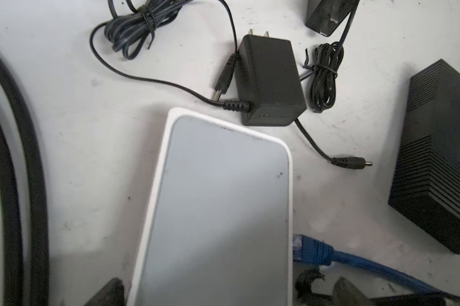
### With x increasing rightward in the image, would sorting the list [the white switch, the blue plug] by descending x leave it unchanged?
no

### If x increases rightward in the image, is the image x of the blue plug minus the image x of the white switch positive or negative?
positive

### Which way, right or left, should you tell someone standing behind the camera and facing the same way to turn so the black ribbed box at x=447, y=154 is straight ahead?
right

